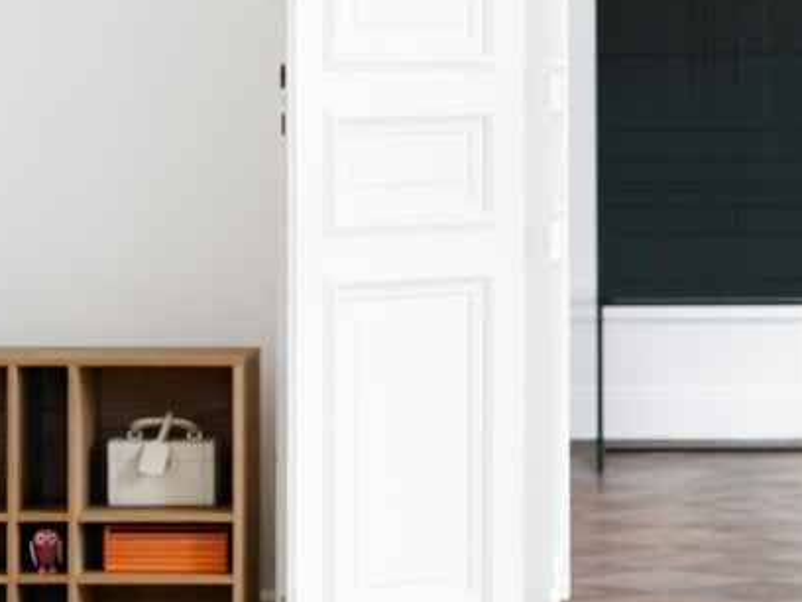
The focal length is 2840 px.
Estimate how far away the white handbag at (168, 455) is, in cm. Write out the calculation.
Edges: (104, 461), (217, 461)
Actual span ≈ 21.7 cm
Span in the image = 217 - 104 = 113 px
Distance = focal length * actual span / span in the image = 2840 * 21.7 / 113 = 545.4 cm
